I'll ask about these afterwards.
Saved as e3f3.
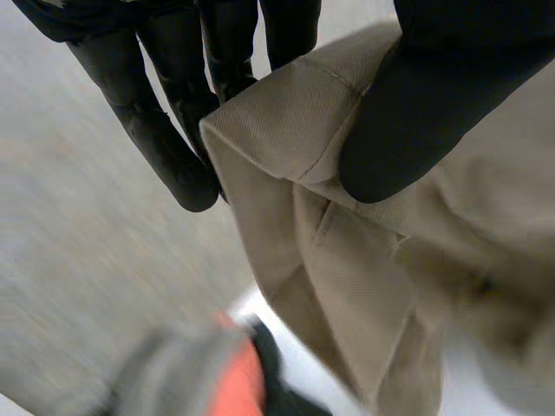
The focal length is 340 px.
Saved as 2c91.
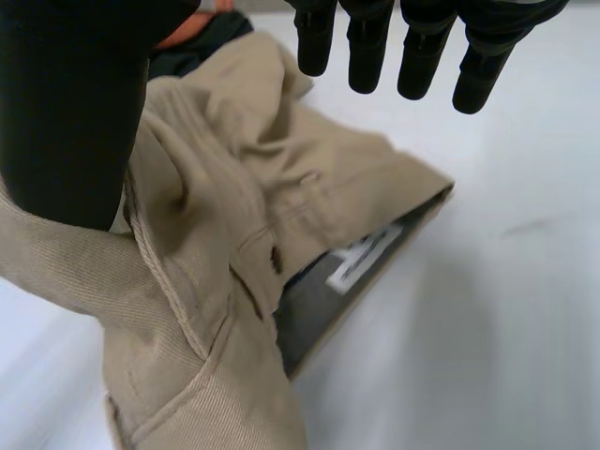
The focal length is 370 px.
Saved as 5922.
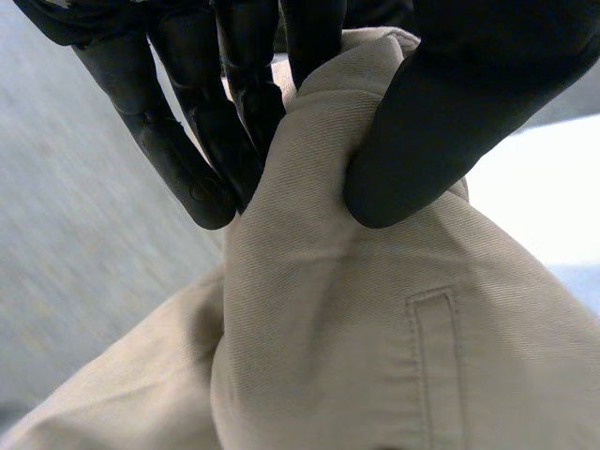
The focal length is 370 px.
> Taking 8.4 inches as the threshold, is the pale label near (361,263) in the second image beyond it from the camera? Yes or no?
Yes.
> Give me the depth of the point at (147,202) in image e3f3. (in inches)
Approximately 22.8 inches.
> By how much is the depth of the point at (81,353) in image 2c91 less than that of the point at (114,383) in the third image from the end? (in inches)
4.3 inches.
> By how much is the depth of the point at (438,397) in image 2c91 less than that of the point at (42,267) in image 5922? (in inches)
14.3 inches.
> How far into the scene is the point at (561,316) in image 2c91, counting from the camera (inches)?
Approximately 8.9 inches.
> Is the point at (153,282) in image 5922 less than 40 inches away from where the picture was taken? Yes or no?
Yes.
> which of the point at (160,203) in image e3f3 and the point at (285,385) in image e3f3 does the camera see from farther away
The point at (160,203) in image e3f3.
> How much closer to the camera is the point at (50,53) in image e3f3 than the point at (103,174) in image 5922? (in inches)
3.7 inches.
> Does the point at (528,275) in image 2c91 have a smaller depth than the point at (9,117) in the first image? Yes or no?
Yes.
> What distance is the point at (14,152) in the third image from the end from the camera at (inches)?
Approximately 20.0 inches.
